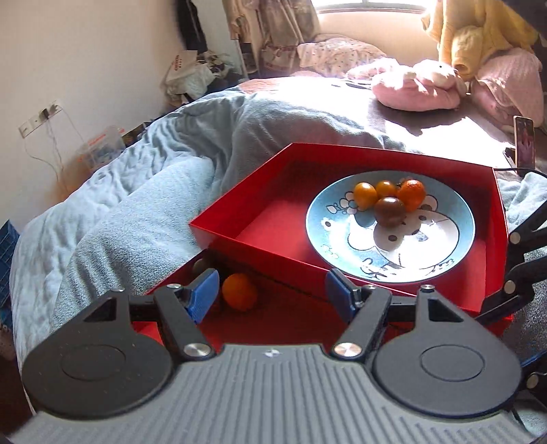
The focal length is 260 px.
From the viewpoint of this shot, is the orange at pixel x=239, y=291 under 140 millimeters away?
no
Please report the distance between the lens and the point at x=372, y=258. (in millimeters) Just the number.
265
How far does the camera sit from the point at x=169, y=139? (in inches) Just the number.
35.7
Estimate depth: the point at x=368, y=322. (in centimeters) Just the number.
7.3
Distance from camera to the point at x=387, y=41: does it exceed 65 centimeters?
yes
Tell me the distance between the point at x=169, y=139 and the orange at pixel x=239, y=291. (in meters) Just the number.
0.851
